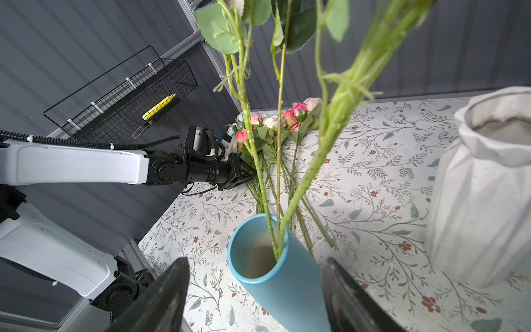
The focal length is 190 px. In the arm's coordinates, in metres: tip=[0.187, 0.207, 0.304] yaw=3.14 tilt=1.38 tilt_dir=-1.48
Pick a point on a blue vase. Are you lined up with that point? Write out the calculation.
Blue vase: at (286, 291)
Where the gripper would land if lowered vertically: below the picture
Gap right in the picture ≈ -0.019 m
Gap up in the picture ≈ 0.026 m
Picture right, in the arm's axes = (cos(yaw), sin(yaw)) = (cos(3.14), sin(3.14)) = (-1.000, 0.002)
Picture up, in the arm's axes = (-sin(yaw), cos(yaw)) = (-0.002, -1.000)
Move = gap right * picture right + gap up * picture up = -0.019 * (-1.000, 0.002) + 0.026 * (-0.002, -1.000) = (0.019, -0.026) m
Target = tip + move = (0.187, 0.207) + (0.019, -0.026) = (0.206, 0.181) m
Distance to move = sqrt(0.019^2 + (-0.026)^2) = 0.032 m
Lined up (within 0.02 m)? 0.032 >= 0.02, so no
